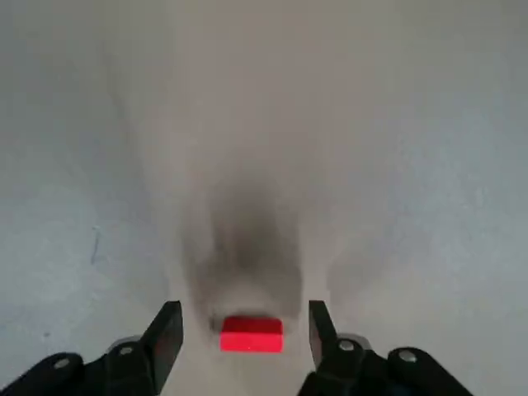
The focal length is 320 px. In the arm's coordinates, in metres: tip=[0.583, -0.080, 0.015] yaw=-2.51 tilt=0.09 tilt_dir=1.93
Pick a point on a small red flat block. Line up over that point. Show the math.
Small red flat block: at (252, 334)
Where the gripper would land: (249, 299)
Error right in the image ≈ 0.002 m
Error up in the image ≈ -0.014 m
Image right, in the arm's axes = (cos(yaw), sin(yaw)) = (cos(-2.51), sin(-2.51)) = (-0.807, -0.590)
Image up, in the arm's axes = (-sin(yaw), cos(yaw)) = (0.590, -0.807)
Move = error right * image right + error up * image up = 0.002 * (-0.807, -0.590) + (-0.014) * (0.590, -0.807) = (-0.010, 0.010) m
Target = tip + move = (0.583, -0.080) + (-0.010, 0.010) = (0.573, -0.070) m
Distance to move = sqrt((-0.010)^2 + 0.010^2) = 0.014 m
Already lined up (within 0.02 m)? 0.014 < 0.02, so yes
